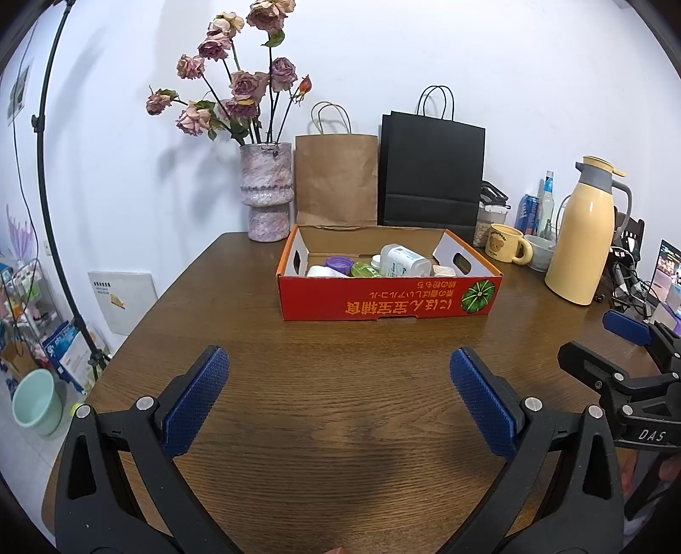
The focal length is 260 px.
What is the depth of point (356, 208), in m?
0.63
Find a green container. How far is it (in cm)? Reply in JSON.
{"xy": [364, 269], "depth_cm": 43.5}
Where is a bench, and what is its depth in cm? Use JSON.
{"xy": [264, 324], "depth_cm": 34.4}
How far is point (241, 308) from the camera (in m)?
0.37
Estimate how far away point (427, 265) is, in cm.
39.4
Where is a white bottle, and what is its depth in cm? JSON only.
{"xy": [402, 261], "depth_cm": 40.0}
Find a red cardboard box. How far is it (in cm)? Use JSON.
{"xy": [383, 298], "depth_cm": 34.1}
